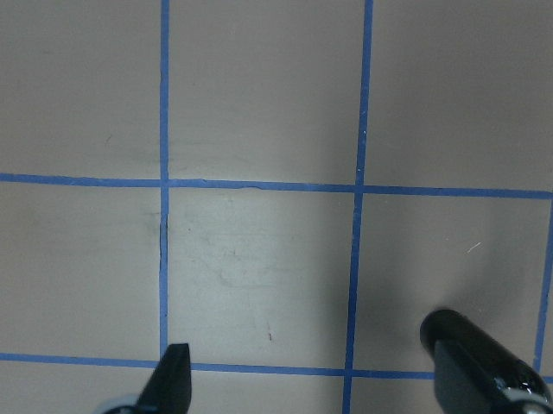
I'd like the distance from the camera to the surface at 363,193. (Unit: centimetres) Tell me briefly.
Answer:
Roughly 49.3 centimetres.
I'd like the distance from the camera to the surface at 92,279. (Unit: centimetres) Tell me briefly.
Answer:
Roughly 51.1 centimetres.
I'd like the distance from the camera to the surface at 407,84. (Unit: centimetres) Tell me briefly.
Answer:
Roughly 47.7 centimetres.
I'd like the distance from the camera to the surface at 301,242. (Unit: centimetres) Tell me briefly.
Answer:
Roughly 50.1 centimetres.
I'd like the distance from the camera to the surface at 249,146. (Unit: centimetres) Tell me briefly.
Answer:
Roughly 48.9 centimetres.
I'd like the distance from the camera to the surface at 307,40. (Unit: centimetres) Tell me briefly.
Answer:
Roughly 47.5 centimetres.
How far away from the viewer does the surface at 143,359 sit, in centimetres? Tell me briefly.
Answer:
Roughly 52.1 centimetres from the viewpoint.
